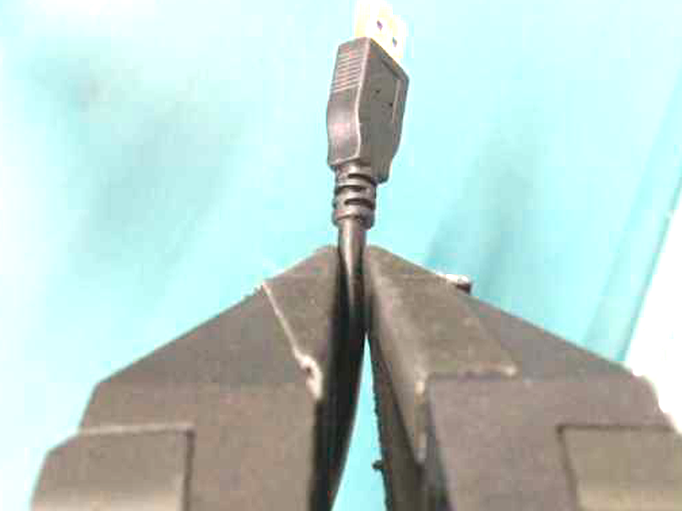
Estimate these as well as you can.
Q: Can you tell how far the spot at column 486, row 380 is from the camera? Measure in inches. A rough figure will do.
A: 4 in.
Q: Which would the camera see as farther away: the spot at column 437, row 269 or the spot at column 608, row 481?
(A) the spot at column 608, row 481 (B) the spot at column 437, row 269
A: B
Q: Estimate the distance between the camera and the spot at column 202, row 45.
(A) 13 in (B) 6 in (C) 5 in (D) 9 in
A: D
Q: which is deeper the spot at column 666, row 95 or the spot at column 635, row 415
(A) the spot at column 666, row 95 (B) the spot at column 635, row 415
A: A
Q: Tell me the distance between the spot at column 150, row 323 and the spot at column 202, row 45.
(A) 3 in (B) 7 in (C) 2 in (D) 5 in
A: A
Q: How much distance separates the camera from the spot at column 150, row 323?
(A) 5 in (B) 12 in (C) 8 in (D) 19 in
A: C
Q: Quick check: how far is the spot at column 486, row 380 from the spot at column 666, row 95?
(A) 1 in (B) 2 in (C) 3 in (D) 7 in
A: D
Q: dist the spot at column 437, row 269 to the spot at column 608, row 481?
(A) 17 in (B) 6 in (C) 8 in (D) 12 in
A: B
